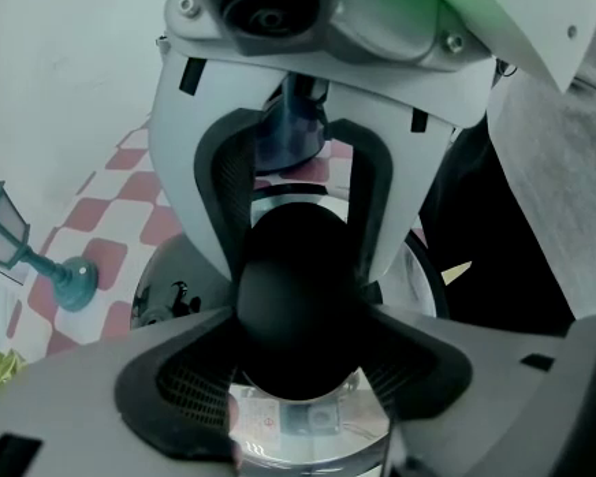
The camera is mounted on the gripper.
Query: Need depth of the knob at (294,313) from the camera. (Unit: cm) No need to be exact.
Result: It's roughly 9 centimeters from the lens.
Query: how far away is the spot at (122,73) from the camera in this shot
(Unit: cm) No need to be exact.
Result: About 32 centimeters from the camera.
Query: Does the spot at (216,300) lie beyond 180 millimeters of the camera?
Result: no
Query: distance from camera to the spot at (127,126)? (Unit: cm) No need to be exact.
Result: I'd estimate 37 centimeters.
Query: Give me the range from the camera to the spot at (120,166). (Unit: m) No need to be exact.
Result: Close to 0.31 meters.
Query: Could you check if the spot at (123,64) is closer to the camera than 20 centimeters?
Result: no
